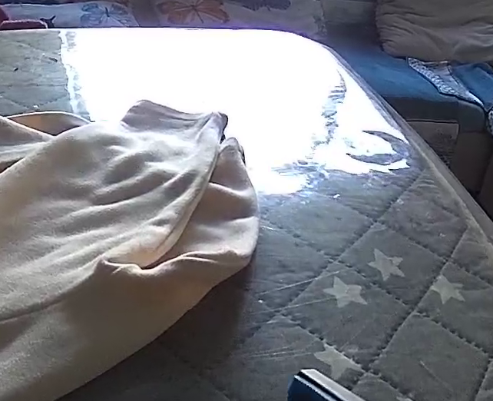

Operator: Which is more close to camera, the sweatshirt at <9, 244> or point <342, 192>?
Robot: the sweatshirt at <9, 244>
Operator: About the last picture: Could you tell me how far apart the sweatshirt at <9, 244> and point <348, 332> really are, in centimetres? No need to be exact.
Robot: 18 centimetres
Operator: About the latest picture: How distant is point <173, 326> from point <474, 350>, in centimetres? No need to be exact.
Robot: 17 centimetres
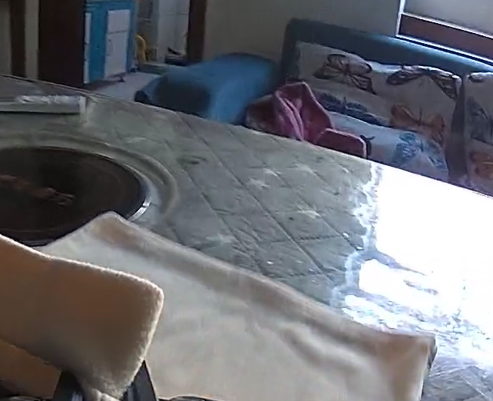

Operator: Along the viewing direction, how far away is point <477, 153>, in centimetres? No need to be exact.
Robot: 185 centimetres
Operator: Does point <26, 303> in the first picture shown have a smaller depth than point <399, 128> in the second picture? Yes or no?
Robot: yes
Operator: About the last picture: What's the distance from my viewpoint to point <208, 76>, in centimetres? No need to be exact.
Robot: 168 centimetres
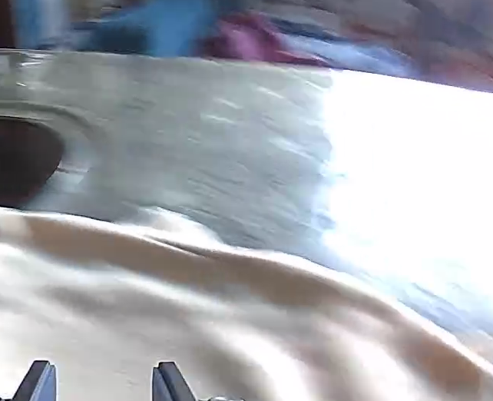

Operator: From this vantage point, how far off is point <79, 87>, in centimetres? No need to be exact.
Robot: 57 centimetres
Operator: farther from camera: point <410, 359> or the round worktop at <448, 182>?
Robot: the round worktop at <448, 182>
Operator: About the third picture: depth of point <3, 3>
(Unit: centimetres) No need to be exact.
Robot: 242 centimetres
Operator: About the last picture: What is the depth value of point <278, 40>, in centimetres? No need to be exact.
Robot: 161 centimetres
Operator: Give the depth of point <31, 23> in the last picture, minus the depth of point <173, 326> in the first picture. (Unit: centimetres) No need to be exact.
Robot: 274 centimetres
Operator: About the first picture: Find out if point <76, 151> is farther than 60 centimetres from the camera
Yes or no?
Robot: no
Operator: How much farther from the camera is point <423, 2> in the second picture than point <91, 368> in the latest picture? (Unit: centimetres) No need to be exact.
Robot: 237 centimetres
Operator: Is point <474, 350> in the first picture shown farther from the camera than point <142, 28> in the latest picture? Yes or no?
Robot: no
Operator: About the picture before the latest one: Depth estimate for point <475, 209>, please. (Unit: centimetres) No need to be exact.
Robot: 67 centimetres
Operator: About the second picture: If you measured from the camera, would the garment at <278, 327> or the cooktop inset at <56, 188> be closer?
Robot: the garment
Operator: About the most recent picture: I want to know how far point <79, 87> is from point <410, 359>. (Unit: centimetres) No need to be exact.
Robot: 47 centimetres
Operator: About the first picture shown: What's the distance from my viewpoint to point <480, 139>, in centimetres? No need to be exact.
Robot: 166 centimetres
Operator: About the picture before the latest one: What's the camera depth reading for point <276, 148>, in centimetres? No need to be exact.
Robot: 76 centimetres
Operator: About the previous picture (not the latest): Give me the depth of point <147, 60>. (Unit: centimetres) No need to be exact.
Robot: 428 centimetres
